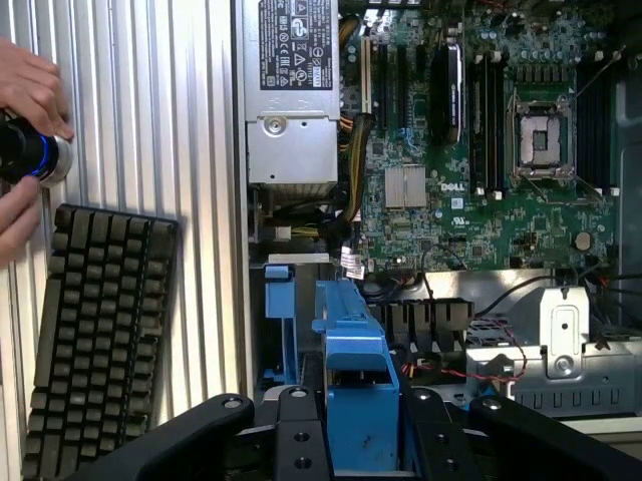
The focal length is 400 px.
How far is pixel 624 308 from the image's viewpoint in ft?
1.45

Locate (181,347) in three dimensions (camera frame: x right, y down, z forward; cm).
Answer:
(-15.9, 11.7, 44.8)

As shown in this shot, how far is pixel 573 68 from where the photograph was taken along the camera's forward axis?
438 mm

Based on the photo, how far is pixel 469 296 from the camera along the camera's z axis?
454 mm

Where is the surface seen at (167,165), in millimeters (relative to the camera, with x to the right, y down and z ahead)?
(-172, -89, 440)

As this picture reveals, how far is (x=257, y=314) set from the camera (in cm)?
32.0

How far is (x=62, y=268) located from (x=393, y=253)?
34.9 cm

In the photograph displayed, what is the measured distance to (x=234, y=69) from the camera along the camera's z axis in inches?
10.86

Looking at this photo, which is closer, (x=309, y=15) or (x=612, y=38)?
(x=309, y=15)

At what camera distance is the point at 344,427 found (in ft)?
0.36

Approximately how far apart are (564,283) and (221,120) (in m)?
0.44

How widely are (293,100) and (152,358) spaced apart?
12.15 inches

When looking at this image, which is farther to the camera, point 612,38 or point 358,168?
point 612,38

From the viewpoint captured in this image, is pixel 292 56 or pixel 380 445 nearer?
pixel 380 445

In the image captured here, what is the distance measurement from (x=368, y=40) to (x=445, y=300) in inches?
10.95

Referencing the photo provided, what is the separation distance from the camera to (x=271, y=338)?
33.4cm

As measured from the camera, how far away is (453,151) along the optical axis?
43.4 cm
